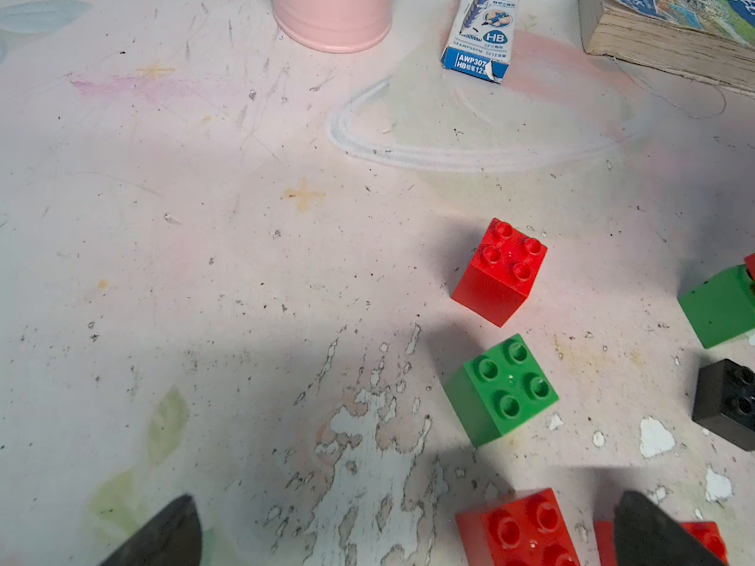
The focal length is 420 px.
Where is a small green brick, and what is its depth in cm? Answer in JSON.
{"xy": [501, 391], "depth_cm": 18.0}
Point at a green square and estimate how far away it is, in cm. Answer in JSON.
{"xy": [727, 310], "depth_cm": 23.1}
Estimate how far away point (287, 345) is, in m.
0.217
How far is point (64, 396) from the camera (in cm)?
19.4
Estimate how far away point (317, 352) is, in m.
0.217
